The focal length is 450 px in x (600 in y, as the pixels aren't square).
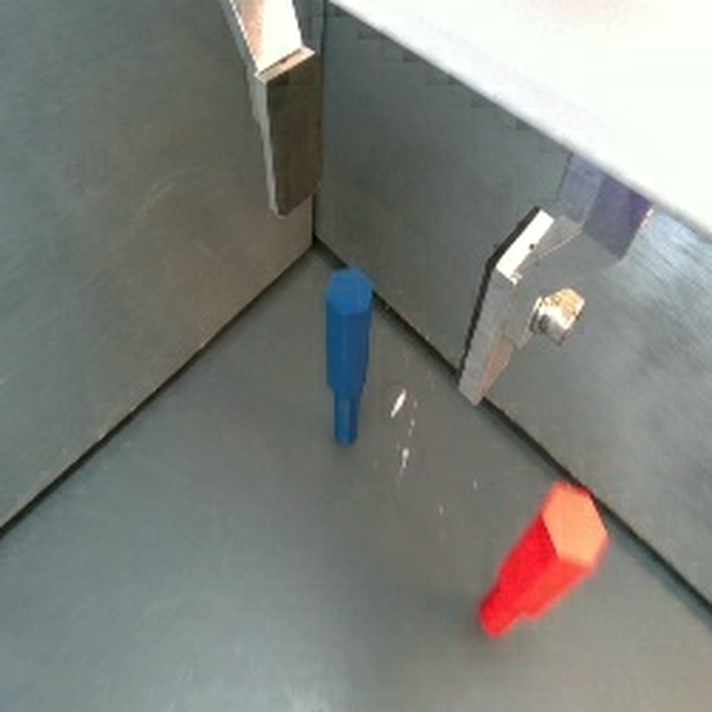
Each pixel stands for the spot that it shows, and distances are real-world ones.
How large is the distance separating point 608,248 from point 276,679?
0.688 ft

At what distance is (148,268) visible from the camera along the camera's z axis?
0.921ft

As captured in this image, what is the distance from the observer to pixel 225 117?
304 millimetres

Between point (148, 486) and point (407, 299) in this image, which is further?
point (407, 299)

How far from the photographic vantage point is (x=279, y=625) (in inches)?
9.11

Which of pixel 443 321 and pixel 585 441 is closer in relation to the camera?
pixel 585 441

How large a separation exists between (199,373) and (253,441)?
0.057 meters

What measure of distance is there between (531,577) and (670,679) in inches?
4.85

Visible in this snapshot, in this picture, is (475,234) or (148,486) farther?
(475,234)

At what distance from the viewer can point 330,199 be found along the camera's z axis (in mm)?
345

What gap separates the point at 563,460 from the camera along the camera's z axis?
26.9 cm

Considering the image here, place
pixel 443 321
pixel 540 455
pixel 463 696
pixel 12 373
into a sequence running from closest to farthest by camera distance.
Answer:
pixel 463 696
pixel 12 373
pixel 540 455
pixel 443 321

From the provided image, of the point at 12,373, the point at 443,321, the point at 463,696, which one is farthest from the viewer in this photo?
the point at 443,321

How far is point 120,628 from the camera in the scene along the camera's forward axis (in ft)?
0.746

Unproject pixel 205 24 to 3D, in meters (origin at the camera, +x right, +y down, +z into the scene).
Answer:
(-0.100, -0.166, 0.293)

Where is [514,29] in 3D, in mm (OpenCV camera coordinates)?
(25, -39, 71)

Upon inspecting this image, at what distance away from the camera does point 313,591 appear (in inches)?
9.44

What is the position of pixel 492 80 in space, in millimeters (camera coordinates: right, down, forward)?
(23, -34, 74)

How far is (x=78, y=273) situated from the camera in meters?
0.258

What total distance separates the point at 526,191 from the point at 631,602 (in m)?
0.188

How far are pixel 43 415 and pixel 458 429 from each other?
0.250 m

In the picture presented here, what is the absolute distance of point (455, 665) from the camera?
0.742 ft

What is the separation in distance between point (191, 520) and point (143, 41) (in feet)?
0.728
